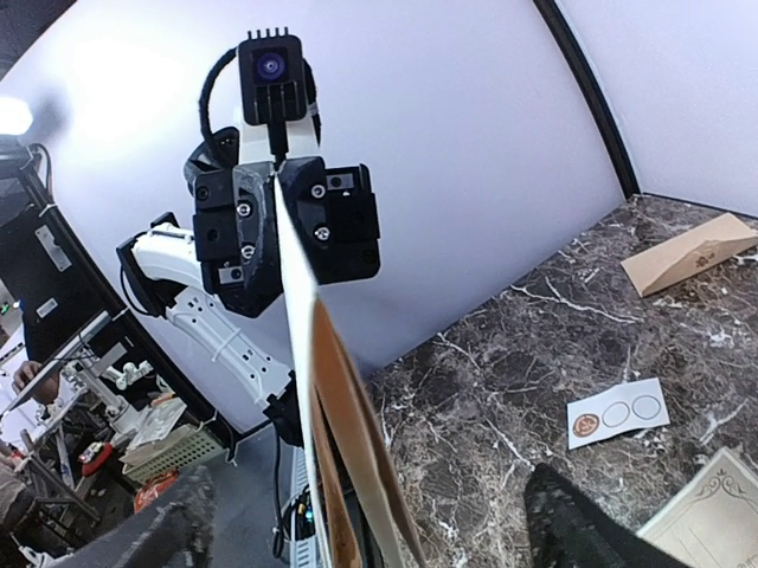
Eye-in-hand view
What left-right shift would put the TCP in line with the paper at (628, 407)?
275 millimetres right
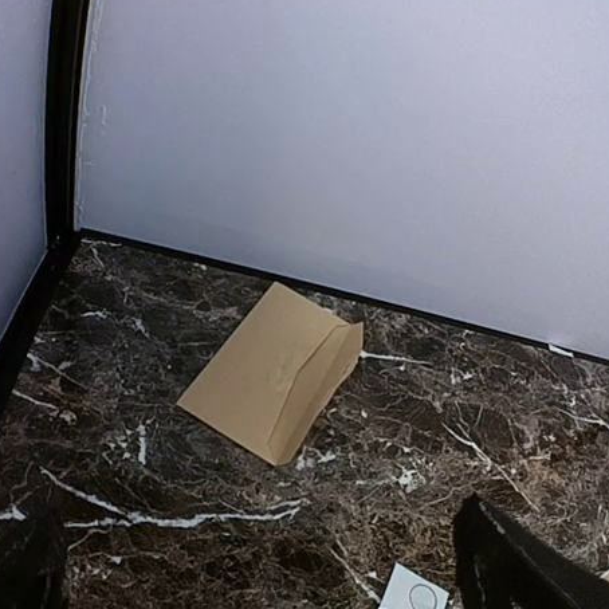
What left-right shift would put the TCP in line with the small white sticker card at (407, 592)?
136 millimetres right
